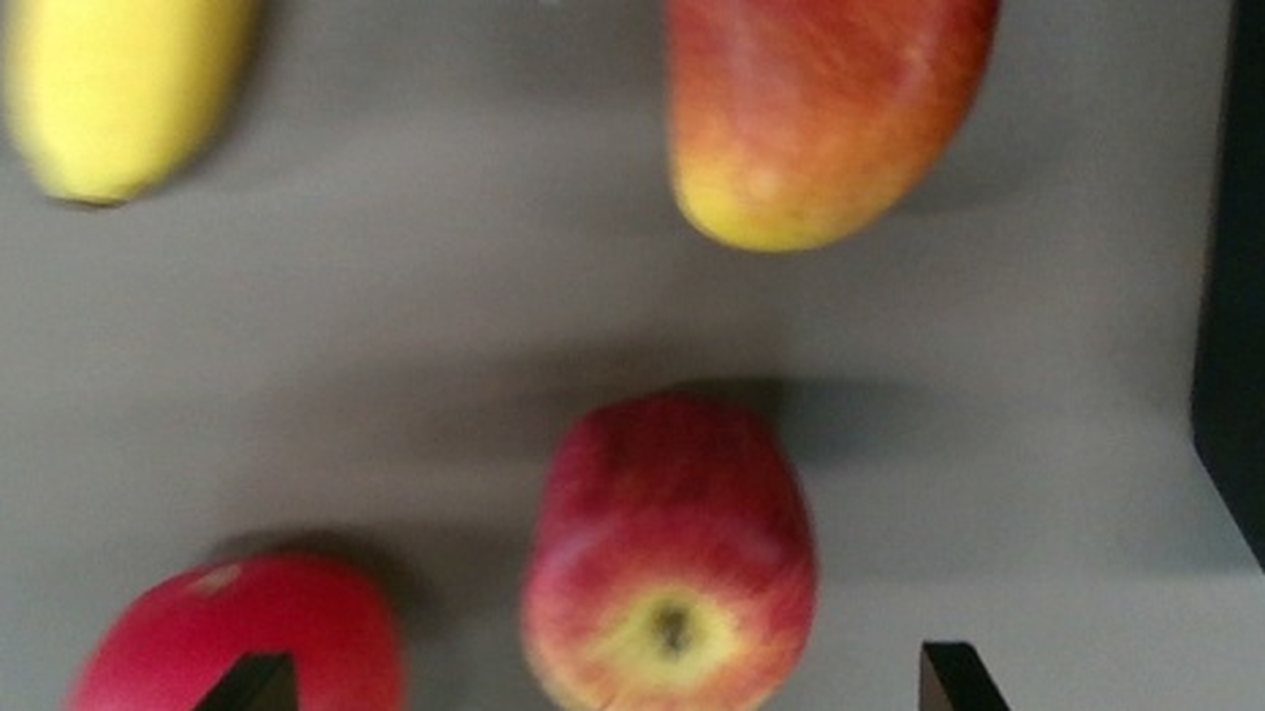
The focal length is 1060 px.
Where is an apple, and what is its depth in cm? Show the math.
Position in the image: (669, 565)
Opposite edges: (527, 565), (815, 565)
Apparent span = 815 − 527 = 288 px
Physical span ≈ 6.2 cm
Distance from the camera = focal length × physical span / apparent span = 1060 × 6.2 / 288 = 22.8 cm
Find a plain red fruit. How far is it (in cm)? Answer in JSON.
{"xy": [348, 663], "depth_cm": 25.6}
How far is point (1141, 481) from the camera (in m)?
0.278
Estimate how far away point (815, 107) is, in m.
0.182
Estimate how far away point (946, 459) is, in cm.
27.5
